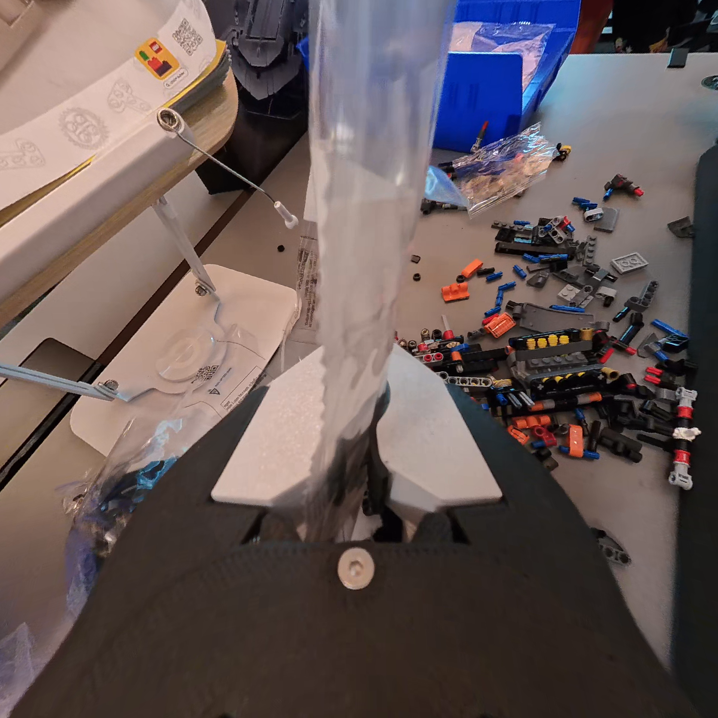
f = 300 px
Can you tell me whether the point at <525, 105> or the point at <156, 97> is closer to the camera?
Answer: The point at <156, 97>.
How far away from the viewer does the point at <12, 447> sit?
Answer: Approximately 301 millimeters.
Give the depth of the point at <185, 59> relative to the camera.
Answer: Approximately 174 millimeters.
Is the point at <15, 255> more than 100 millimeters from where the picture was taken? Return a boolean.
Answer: True
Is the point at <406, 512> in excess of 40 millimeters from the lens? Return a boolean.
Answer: True
